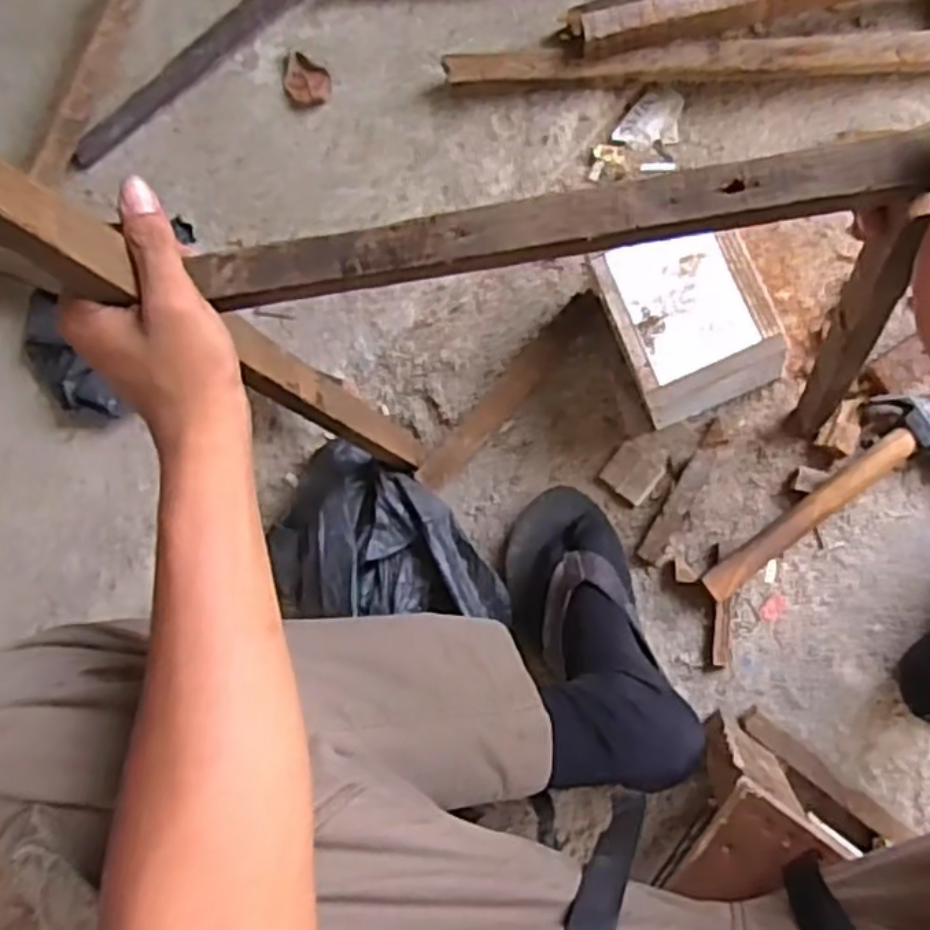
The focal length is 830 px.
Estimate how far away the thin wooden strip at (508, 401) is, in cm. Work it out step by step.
Edges: (595, 297), (423, 482)
Actual size ~ 23.9 cm
Size in the image = sqrt((595 - 423)**2 + (482 - 297)**2) = 253 px
Depth = focal length * actual size / size in the image = 830 * 23.9 / 253 = 78.4 cm
